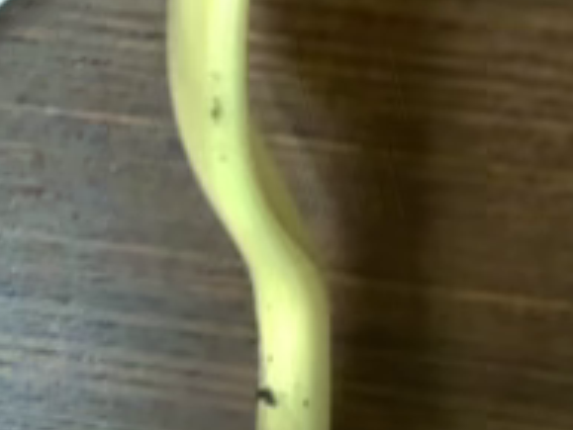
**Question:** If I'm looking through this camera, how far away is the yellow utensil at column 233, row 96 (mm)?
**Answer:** 89

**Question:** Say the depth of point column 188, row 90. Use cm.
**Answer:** 8.9

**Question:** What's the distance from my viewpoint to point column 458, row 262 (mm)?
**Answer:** 104

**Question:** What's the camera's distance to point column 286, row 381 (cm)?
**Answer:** 9.4

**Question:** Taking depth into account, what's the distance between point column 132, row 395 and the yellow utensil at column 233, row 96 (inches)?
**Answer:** 1.8

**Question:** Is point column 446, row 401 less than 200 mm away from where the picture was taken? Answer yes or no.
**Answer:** Yes

